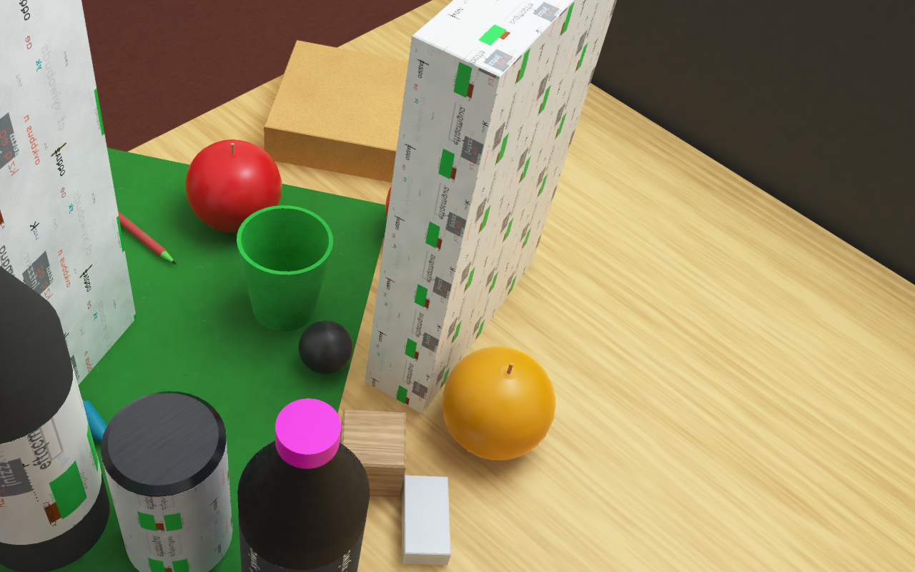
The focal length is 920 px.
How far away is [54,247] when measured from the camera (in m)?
0.56

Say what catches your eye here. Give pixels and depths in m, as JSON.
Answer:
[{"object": "can", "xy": [169, 482], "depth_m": 0.487}, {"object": "ball", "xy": [325, 347], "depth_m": 0.665}]

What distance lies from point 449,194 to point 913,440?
0.46 metres

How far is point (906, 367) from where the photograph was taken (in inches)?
31.11

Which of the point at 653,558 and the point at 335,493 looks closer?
the point at 335,493

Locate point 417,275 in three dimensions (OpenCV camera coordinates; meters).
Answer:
(-0.026, -0.007, 0.584)

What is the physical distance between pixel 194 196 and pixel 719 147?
0.52m

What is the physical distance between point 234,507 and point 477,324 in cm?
22.5

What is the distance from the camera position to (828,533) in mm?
671

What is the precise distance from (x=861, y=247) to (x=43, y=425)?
0.74 meters

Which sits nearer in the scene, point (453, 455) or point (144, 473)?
point (144, 473)

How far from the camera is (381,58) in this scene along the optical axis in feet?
2.93

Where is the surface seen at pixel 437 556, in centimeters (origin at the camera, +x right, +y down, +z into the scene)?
(-1.3, 17.6, 59.9)

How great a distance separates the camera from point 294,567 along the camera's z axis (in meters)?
0.46

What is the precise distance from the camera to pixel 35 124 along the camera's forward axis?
0.50 meters

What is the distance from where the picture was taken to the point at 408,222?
55.6 centimetres

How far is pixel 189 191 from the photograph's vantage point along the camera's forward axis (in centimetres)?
73.4

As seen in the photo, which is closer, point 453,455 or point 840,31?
point 453,455
